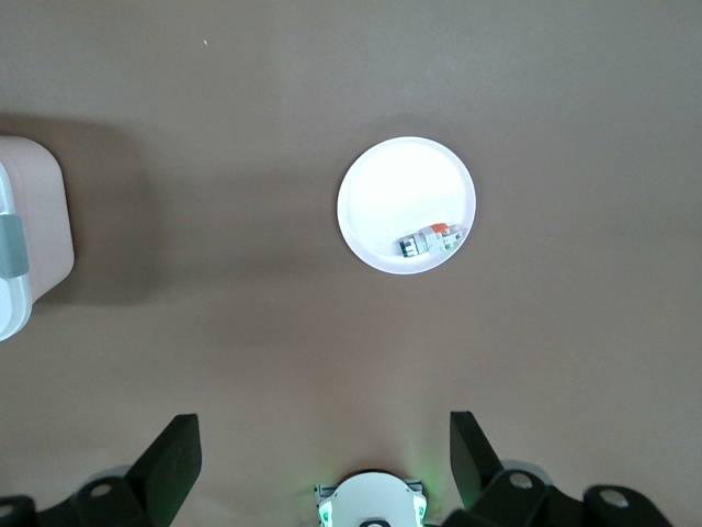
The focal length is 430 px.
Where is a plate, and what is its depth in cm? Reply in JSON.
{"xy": [408, 186], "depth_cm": 57.3}
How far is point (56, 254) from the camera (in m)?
0.53
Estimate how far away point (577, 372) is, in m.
0.68
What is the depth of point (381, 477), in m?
0.71
